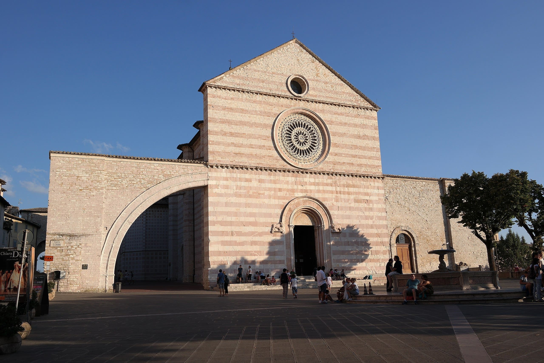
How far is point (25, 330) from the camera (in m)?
7.895
